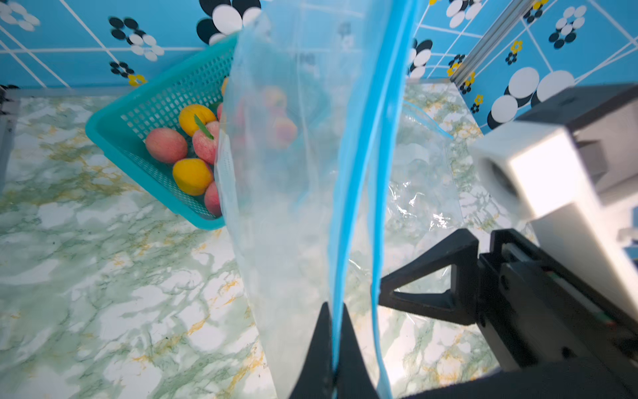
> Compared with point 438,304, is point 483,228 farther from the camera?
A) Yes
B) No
A
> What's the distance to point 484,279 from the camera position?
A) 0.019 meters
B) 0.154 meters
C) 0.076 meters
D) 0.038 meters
B
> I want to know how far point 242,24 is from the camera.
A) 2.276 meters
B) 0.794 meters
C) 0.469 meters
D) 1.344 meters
C
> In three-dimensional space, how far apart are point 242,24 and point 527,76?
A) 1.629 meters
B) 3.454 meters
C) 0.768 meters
C
